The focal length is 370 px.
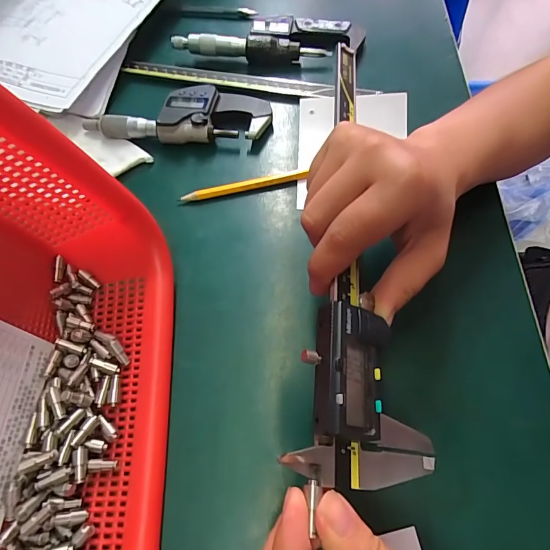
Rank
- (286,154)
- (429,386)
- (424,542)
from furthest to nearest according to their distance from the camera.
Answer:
(286,154), (429,386), (424,542)

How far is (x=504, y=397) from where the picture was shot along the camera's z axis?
0.221 m

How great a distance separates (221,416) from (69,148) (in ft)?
0.570

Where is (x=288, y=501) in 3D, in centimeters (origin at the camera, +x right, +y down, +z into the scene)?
(0.5, 8.6, 13.9)

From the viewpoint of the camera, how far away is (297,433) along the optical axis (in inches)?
8.68

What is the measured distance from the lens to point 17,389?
20.7 cm

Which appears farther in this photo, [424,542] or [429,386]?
[429,386]

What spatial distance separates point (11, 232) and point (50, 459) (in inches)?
5.32

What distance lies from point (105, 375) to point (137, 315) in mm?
42

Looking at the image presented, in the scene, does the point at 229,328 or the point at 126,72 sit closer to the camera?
the point at 229,328

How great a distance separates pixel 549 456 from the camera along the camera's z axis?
201 mm

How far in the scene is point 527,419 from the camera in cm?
21.3

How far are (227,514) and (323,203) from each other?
0.177m

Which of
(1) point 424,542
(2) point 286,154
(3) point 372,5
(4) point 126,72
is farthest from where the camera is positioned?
(3) point 372,5

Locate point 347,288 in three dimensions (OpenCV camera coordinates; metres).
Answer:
(0.037, 0.007, 0.189)

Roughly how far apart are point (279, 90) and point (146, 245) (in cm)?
19.4

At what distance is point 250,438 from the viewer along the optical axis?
0.221m

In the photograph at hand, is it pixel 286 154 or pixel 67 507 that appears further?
pixel 286 154

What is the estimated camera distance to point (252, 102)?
13.14 inches

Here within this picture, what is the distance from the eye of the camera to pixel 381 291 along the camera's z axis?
0.192 m

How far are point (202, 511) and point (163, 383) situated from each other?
0.074 m

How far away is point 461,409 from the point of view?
222 mm

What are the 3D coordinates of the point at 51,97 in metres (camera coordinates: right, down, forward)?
(-0.194, -0.154, 0.319)
